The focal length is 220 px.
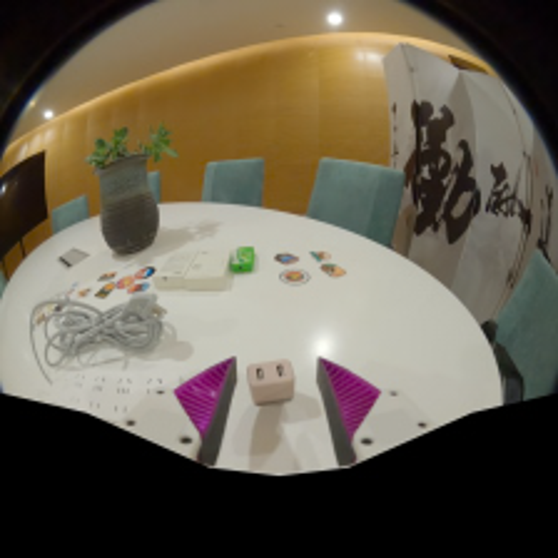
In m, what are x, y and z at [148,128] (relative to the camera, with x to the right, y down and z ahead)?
(-1.843, -2.107, 2.045)

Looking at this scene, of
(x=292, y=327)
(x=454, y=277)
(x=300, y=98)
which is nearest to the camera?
(x=292, y=327)

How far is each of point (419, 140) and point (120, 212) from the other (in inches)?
48.30

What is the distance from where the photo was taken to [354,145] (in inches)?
71.30

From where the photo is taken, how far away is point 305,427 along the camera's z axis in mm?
180

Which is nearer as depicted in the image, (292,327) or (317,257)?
(292,327)

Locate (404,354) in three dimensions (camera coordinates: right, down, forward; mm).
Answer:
(172, 105, 250)

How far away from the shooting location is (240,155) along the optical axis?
7.719ft

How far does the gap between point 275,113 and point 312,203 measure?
66.28 inches

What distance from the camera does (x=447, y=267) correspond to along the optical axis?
102.6 centimetres

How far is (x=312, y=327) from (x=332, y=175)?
0.959 metres

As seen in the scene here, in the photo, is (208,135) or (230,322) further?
(208,135)

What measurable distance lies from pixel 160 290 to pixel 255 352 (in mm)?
244

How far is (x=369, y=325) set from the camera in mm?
305

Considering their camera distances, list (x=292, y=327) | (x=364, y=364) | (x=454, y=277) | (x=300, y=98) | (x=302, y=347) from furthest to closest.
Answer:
(x=300, y=98) > (x=454, y=277) > (x=292, y=327) > (x=302, y=347) > (x=364, y=364)

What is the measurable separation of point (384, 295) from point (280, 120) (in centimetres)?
242.1

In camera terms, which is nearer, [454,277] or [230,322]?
[230,322]

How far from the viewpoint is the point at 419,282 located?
1.317 ft

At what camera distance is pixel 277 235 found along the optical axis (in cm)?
61.6

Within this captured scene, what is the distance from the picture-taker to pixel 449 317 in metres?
0.301

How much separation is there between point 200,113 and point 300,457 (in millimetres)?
3199

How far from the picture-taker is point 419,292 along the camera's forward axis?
37.0 cm

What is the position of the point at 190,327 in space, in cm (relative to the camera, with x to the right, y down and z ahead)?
(-13.3, 7.4, 30.3)
